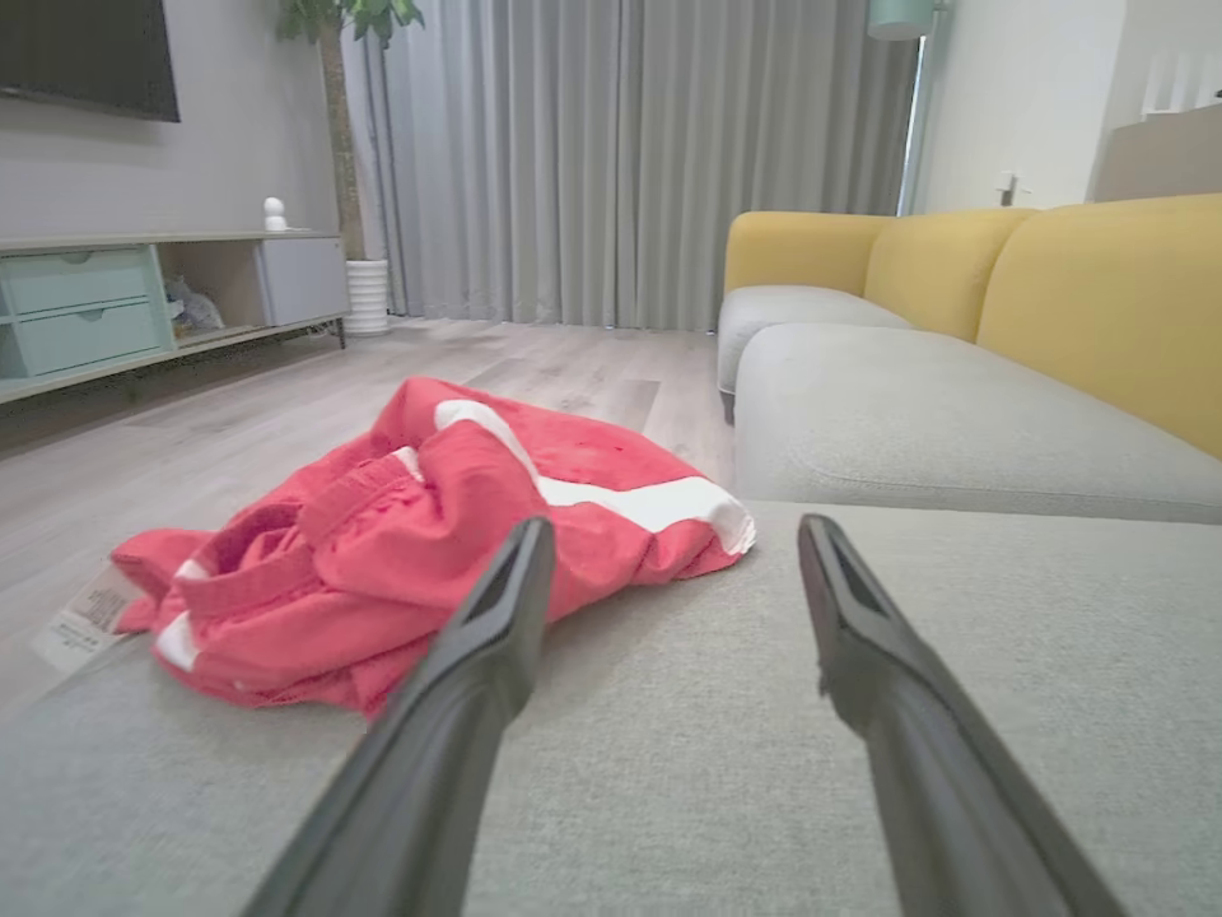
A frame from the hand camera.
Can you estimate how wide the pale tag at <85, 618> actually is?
3 centimetres
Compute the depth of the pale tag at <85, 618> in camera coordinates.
30 centimetres
